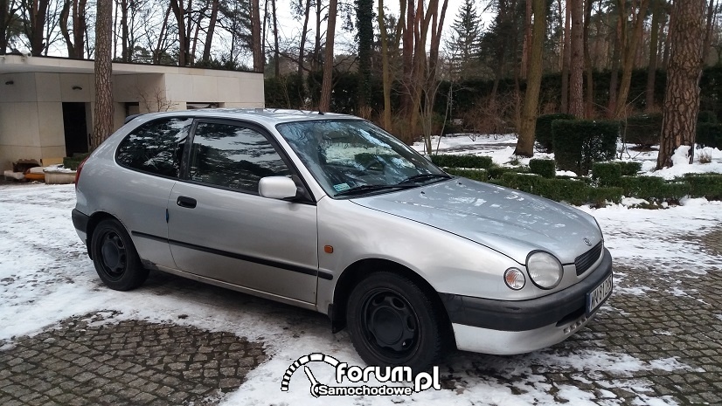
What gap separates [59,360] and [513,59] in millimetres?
34747

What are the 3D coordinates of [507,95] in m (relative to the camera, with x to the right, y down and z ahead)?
(7.49, -5.50, 29.81)

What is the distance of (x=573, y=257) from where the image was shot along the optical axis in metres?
3.51

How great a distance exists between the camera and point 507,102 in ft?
90.7

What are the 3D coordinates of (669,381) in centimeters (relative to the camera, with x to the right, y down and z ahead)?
(187, 109, 354)

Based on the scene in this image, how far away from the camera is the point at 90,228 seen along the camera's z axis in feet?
17.8

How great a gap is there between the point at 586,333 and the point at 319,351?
197 centimetres

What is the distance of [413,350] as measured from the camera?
3508 mm

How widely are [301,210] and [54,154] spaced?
17544 millimetres

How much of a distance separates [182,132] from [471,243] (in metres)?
2.74

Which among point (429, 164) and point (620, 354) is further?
point (429, 164)

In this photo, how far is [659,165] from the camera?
12250 mm

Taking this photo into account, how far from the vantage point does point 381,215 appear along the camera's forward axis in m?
3.61

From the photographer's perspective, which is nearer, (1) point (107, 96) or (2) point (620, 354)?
(2) point (620, 354)

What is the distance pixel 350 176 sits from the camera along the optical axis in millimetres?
4141

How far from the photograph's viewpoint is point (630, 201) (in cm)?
920

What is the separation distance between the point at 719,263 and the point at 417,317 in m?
4.38

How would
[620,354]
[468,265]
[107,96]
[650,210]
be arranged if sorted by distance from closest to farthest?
[468,265] < [620,354] < [650,210] < [107,96]

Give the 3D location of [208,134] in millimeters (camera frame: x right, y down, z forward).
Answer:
(-1219, -552, 4660)

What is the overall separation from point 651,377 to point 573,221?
1.09 metres

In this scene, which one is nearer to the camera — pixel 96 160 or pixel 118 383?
pixel 118 383

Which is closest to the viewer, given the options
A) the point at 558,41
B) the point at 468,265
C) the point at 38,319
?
the point at 468,265

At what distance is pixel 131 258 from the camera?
512 centimetres
